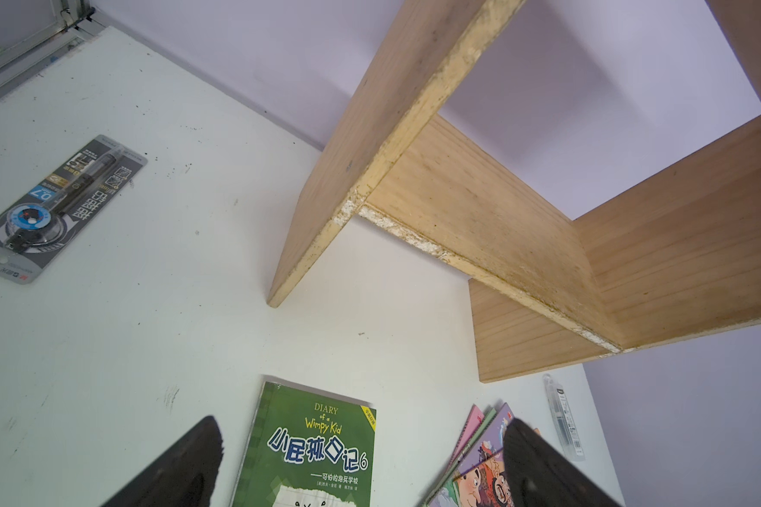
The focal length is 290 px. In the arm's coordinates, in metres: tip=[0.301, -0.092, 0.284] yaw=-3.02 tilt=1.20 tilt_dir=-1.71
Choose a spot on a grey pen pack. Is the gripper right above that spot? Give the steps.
Grey pen pack: at (19, 243)
Going straight down, the gripper lands at: (207, 477)
Error right in the picture: about -0.214 m
Error up in the picture: about 0.163 m
Picture right, in the arm's axes = (cos(yaw), sin(yaw)) = (cos(-3.02), sin(-3.02)) = (-0.993, -0.121)
Picture up, in the arm's axes = (-sin(yaw), cos(yaw)) = (0.121, -0.993)
Move = error right * picture right + error up * picture up = -0.214 * (-0.993, -0.121) + 0.163 * (0.121, -0.993) = (0.232, -0.136) m
Target = tip + move = (0.301, -0.092) + (0.232, -0.136) = (0.533, -0.228) m
Distance to move = sqrt(0.232^2 + (-0.136)^2) = 0.269 m
Lined up (within 0.02 m)? 0.269 >= 0.02, so no
